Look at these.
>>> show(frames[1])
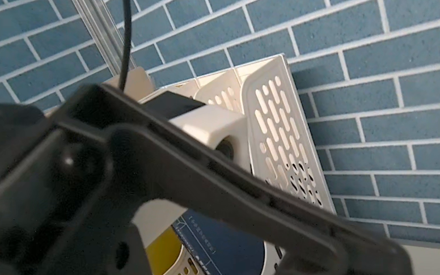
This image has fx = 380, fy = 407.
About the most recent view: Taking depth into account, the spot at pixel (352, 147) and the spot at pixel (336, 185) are 7.6 centimeters apart.
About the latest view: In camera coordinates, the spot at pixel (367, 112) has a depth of 48.0 centimeters.
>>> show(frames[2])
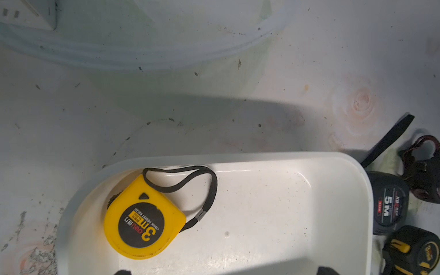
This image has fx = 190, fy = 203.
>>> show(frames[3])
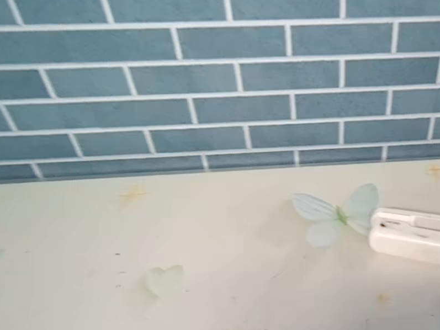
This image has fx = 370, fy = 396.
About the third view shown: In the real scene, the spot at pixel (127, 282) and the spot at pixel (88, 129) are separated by 21.3 centimeters, point to point.
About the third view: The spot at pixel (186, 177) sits 51.9 centimeters from the camera.
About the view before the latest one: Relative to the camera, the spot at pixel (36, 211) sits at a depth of 15.5 centimeters.
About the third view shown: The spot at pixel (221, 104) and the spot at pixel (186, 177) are 10.0 centimeters apart.
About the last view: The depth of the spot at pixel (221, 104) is 49.2 centimeters.
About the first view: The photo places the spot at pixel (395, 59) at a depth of 42.6 centimeters.
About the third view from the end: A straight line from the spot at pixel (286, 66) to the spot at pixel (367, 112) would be 12.2 centimeters long.
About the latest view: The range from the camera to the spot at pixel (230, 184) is 49.1 centimeters.
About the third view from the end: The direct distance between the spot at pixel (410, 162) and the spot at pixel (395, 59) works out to 12.7 centimeters.
